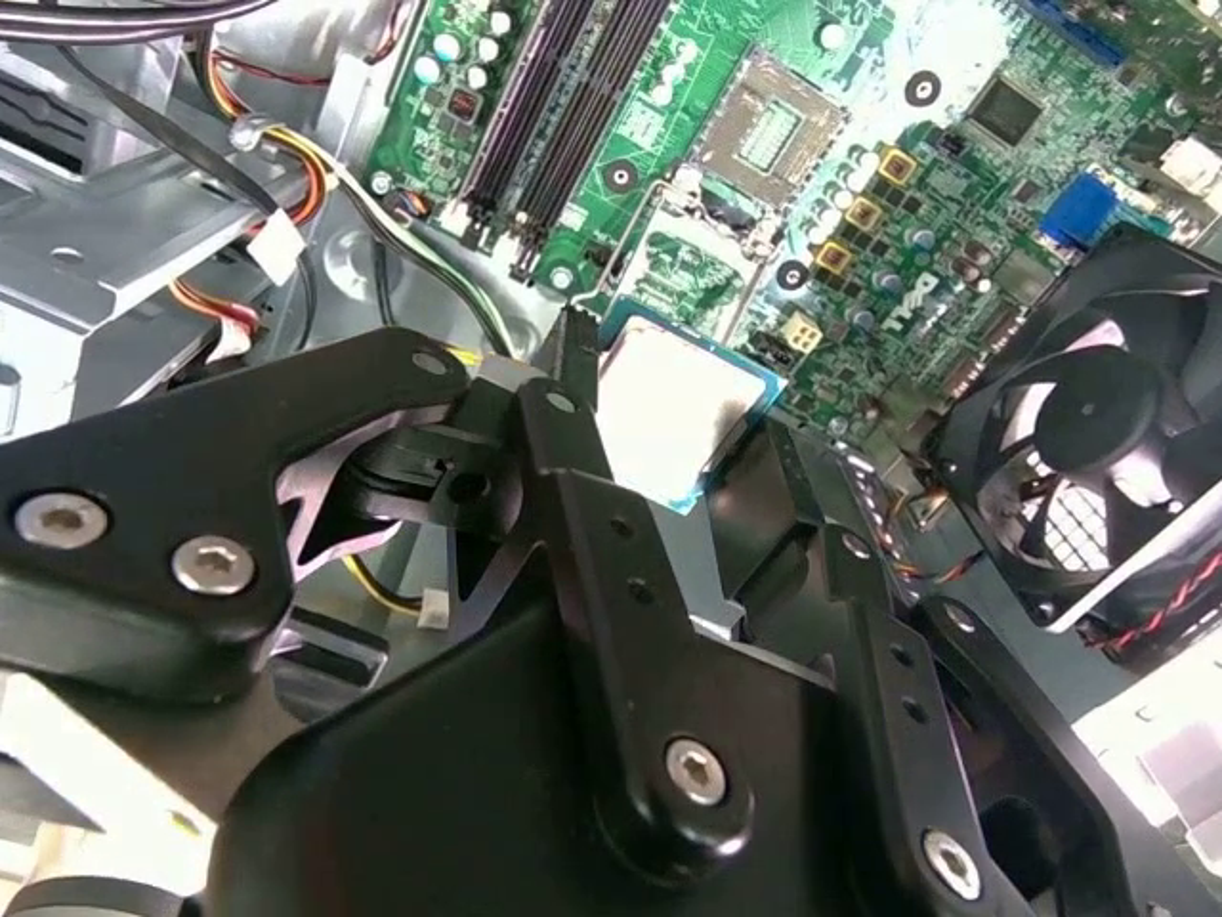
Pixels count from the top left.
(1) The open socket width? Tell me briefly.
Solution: I'd estimate 3.9 cm.
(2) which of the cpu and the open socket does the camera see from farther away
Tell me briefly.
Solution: That's the open socket.
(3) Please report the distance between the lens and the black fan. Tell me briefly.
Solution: Roughly 19.9 cm.
